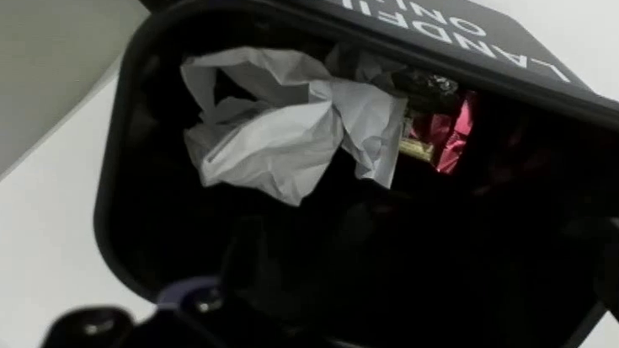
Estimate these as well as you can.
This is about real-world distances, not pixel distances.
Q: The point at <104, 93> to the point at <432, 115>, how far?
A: About 199 mm
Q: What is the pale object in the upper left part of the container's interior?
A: Crumpled white paper
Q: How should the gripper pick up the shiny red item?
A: Grasp it gently by an exposed edge and lift it slowly so that it does not tear or slip.
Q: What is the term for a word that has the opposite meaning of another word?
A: An antonym
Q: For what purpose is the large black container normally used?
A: Holding landfill waste
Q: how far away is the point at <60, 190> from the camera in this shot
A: About 415 mm
